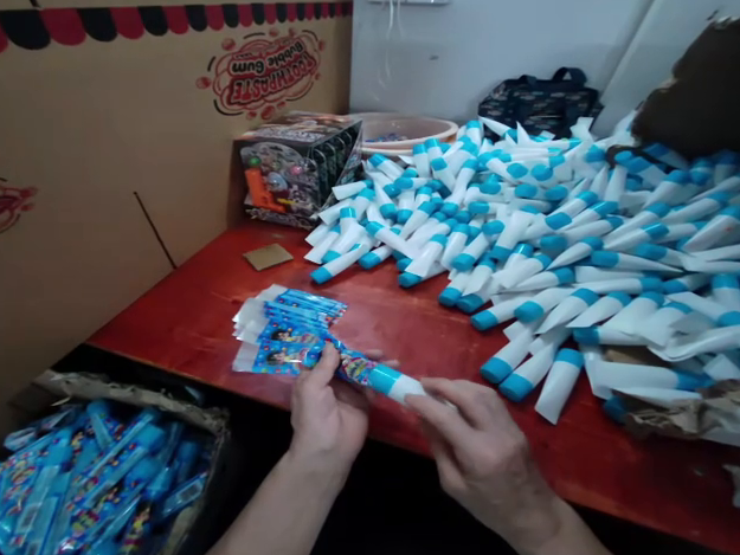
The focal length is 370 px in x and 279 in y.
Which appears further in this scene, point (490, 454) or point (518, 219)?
point (518, 219)

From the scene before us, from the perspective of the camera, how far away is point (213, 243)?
0.627 meters

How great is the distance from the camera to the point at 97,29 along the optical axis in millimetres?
302

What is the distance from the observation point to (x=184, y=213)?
534 millimetres

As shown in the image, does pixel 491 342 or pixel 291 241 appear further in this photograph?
pixel 291 241

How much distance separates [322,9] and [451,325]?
2.623 ft

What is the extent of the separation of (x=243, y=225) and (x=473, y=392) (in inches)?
21.43

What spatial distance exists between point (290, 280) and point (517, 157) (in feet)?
1.613

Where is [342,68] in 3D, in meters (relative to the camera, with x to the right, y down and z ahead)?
(-0.068, -0.681, 0.829)

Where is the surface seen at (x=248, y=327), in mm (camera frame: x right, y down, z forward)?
(-158, 85, 499)

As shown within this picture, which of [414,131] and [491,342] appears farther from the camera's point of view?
[414,131]

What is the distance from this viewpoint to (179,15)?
0.367 m

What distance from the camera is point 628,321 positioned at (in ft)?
1.517

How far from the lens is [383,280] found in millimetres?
584

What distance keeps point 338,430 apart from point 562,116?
2.684 feet

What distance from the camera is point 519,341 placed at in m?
0.487

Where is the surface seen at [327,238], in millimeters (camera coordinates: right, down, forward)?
(-73, -89, 627)

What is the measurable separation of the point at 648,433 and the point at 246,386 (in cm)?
40.5

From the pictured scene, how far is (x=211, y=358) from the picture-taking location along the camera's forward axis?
468 mm

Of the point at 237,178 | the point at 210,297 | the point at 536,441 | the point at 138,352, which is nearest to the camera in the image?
the point at 536,441

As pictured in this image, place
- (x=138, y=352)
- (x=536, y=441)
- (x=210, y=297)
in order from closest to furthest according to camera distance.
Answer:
(x=536, y=441)
(x=138, y=352)
(x=210, y=297)

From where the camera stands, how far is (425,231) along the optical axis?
62.9cm

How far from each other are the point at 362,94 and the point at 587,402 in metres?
0.954
